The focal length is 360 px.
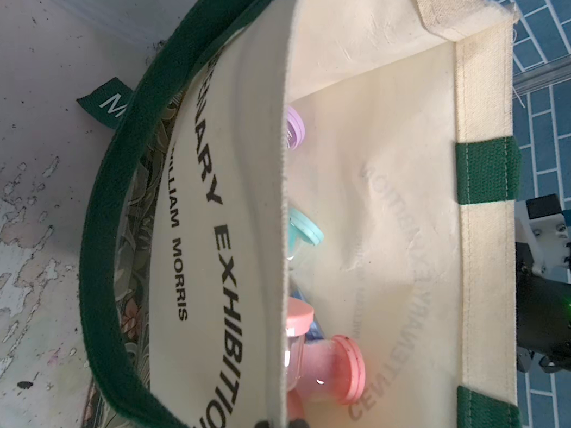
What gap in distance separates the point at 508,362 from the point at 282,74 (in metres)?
0.245

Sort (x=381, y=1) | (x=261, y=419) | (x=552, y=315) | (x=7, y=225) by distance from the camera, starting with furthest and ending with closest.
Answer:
(x=552, y=315) > (x=7, y=225) > (x=381, y=1) > (x=261, y=419)

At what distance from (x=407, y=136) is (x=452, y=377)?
0.530 feet

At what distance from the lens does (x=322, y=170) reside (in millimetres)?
306

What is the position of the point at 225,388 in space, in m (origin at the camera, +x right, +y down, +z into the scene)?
(-0.017, 0.047, 0.106)

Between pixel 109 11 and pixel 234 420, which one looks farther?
pixel 109 11

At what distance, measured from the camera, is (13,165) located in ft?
0.772

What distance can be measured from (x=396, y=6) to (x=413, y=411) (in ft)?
0.794

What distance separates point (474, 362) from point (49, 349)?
0.283 m

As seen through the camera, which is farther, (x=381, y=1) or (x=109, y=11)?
(x=109, y=11)

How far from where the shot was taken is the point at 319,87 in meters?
0.279

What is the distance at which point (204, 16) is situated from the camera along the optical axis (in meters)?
0.147

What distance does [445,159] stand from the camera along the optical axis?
9.81 inches

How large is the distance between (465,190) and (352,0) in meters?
0.140

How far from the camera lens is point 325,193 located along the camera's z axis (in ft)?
1.015

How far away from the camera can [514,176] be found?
0.764 feet

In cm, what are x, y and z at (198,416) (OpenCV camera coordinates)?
(-2.8, 6.1, 12.0)

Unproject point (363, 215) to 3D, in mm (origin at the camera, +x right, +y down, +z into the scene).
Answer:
(63, 1, 294)

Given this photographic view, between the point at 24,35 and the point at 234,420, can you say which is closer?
the point at 234,420

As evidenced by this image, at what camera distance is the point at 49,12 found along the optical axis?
0.259 m

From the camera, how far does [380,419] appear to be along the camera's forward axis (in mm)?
262

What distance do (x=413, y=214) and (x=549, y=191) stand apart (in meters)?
0.694

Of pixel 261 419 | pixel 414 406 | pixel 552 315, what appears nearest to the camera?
pixel 261 419
